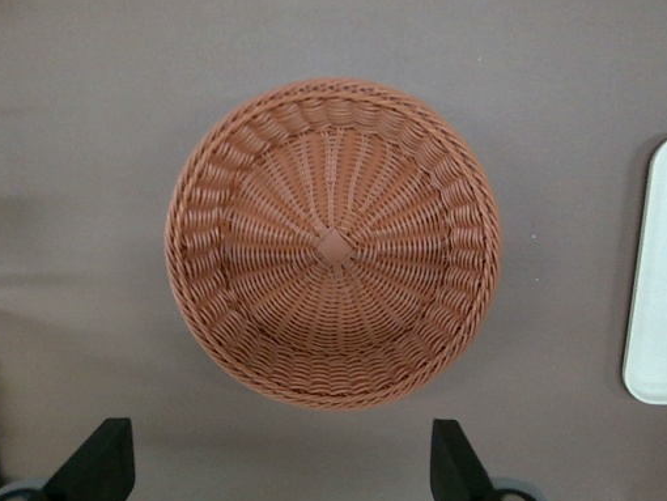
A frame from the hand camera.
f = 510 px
Q1. From where this photo was taken, how far away is the surface at (x=156, y=454), in millimetres? A rough figure will do.
A1. ~549 mm

Q2. How far from the camera would you say the surface at (x=173, y=64) is, in millimetres? A rough figure will do.
A2. ~475 mm

Q3. Is it more than 300 mm from the camera to the surface at (x=428, y=279)?
A3. yes

